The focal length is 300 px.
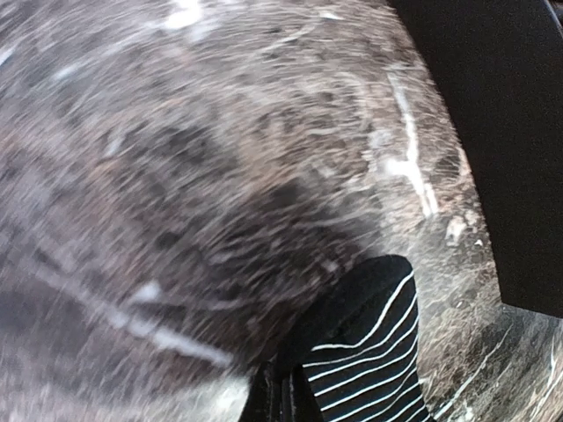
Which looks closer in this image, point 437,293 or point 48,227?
point 48,227

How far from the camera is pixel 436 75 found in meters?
0.129

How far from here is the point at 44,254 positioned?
0.297ft

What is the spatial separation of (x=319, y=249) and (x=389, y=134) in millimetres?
60

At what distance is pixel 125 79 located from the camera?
0.323 feet

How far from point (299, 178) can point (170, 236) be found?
0.172 feet

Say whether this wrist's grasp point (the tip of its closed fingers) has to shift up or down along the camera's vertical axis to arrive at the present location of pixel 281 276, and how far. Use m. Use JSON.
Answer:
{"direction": "up", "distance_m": 0.028}

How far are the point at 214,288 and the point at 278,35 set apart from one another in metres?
0.106

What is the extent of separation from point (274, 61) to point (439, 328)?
15.0 centimetres

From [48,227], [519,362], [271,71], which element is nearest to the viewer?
[48,227]

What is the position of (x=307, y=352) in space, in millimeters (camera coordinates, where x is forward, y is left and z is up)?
(111, -13, -56)

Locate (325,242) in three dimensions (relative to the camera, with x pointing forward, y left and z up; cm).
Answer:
(11.7, -2.0, -1.2)

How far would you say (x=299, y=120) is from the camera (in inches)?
4.52

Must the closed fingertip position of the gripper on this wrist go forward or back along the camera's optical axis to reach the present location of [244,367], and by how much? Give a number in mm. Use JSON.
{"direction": "forward", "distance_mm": 18}

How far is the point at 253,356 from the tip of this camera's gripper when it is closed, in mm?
22

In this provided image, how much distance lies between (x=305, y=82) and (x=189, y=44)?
0.163 feet

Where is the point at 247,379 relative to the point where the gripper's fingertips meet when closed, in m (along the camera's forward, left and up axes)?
(0.019, 0.013, -0.016)

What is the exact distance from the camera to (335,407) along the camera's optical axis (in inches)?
4.56

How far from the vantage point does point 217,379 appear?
106 millimetres

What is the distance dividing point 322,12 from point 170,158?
0.096 metres

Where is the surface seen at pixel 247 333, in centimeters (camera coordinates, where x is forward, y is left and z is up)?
(10.9, 1.0, -4.6)

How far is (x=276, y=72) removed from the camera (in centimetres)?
11.3

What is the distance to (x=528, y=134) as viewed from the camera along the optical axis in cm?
9.6

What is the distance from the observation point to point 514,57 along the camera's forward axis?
8.5cm

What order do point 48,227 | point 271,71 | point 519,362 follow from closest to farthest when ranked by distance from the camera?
1. point 48,227
2. point 271,71
3. point 519,362

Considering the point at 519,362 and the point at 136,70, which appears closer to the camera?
the point at 136,70

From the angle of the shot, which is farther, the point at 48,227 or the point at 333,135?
the point at 333,135
